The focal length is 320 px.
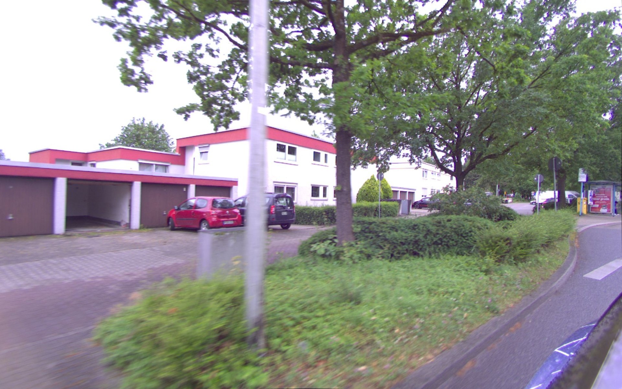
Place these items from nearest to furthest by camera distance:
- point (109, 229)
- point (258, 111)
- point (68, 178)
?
point (258, 111), point (68, 178), point (109, 229)

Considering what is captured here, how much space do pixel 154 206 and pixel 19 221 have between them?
4.72m

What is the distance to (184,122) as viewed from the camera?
8583 millimetres

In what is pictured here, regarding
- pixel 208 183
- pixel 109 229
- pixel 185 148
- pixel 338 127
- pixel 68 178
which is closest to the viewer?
pixel 338 127

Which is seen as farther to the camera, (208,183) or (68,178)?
(208,183)

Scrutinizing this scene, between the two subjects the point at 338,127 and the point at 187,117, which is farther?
the point at 187,117

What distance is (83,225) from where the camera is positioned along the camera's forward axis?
14.5 metres

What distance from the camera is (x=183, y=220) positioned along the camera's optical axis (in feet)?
43.4

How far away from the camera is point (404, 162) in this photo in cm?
4534

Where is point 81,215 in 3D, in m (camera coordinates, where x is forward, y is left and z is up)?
(17.38, 12.18, -1.28)

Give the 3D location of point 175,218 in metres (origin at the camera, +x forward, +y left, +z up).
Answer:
(13.63, 5.56, -1.10)

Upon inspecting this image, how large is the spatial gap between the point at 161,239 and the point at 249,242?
9.56 feet

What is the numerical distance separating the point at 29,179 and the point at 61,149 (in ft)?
55.1

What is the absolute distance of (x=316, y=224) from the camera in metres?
8.77

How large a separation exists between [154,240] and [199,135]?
15.1 m

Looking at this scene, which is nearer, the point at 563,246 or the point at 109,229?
the point at 563,246

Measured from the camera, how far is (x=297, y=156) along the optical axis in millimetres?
23085

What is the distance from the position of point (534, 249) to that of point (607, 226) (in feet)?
45.2

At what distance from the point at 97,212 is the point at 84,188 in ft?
6.33

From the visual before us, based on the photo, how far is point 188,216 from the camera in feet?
42.9

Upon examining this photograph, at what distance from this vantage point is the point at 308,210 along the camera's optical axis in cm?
1787

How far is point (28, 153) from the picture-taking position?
2786 centimetres

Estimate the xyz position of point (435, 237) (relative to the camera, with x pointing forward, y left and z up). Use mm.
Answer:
(6259, -2498, -871)
